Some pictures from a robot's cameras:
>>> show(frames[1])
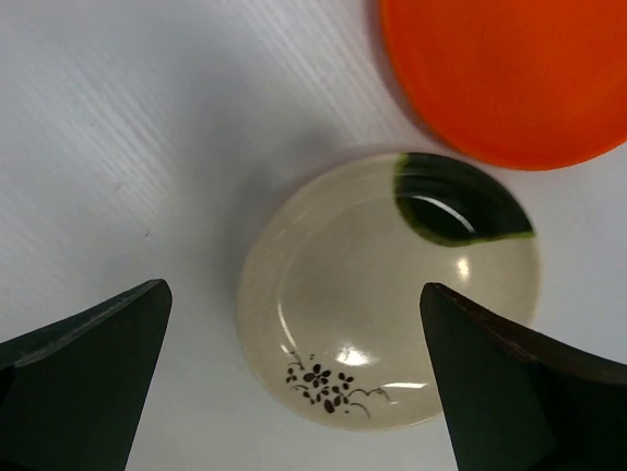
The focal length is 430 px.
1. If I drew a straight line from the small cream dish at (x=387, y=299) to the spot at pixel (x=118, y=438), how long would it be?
Roughly 0.142 metres.
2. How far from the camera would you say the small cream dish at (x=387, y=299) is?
Maybe 0.219 metres.
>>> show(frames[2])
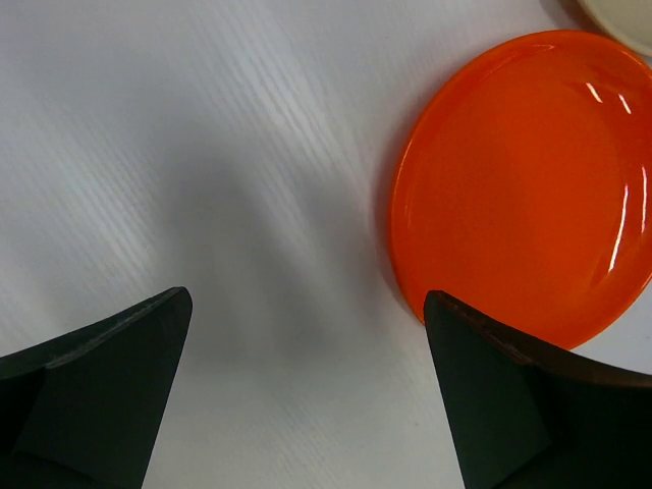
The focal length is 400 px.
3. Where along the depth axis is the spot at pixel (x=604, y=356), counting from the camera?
About 0.226 metres.
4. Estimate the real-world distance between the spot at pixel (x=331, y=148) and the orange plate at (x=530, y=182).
0.097 metres
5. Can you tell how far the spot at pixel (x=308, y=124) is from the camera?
I'd estimate 0.164 metres.
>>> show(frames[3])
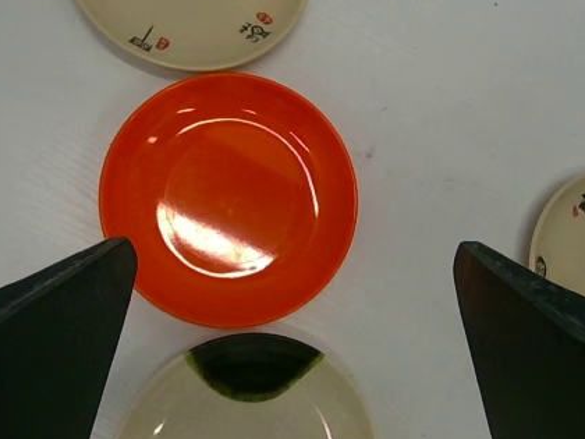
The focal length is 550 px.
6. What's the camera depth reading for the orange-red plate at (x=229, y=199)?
The depth is 0.334 metres.
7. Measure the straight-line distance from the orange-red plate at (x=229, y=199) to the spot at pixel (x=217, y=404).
roughly 0.119 metres
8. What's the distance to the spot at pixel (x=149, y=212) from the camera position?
The depth is 0.323 metres.
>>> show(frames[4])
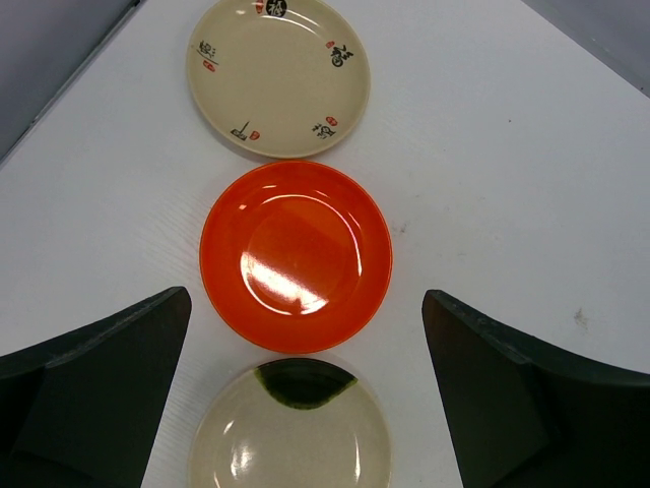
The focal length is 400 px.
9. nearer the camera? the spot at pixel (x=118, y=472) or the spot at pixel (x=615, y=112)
The spot at pixel (x=118, y=472), I think.
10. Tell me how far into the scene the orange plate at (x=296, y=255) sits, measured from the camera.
Approximately 0.323 metres.
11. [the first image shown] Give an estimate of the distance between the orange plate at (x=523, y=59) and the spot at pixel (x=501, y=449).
Roughly 0.164 metres in a straight line.
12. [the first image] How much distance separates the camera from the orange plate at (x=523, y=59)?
Roughly 0.185 metres.
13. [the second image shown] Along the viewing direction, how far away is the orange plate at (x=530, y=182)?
It's 0.187 metres away.
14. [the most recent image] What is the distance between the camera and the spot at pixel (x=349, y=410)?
0.313 metres from the camera.
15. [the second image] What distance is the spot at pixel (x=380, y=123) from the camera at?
Approximately 0.169 metres.
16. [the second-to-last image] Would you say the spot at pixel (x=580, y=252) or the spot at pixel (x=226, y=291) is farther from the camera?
Looks like the spot at pixel (x=580, y=252).
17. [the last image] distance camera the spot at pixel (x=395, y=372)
Roughly 0.327 metres.
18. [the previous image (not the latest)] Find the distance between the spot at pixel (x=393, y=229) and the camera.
Looks like 0.356 metres.
